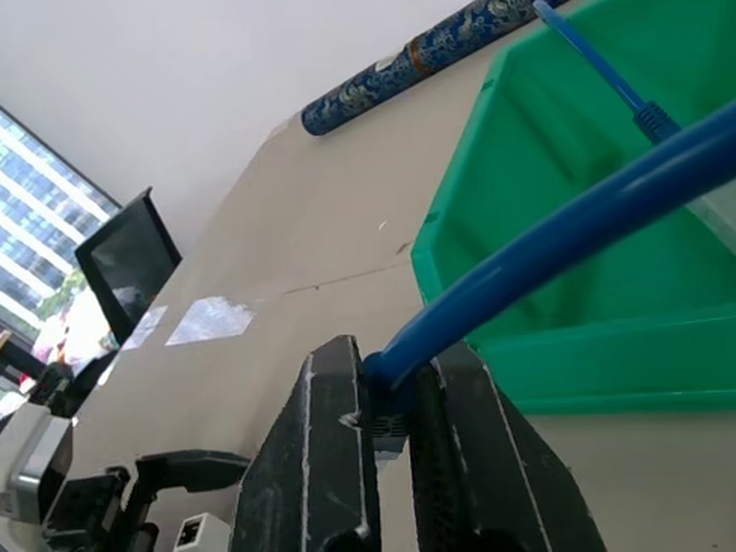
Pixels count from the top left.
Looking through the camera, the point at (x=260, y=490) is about 6.3 centimetres away.
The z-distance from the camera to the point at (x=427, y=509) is 7.0 centimetres.
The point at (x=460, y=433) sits 6.7 centimetres from the camera.
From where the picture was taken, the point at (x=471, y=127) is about 24.8 centimetres away.
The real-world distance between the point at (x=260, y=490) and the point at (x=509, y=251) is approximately 3.7 centimetres.
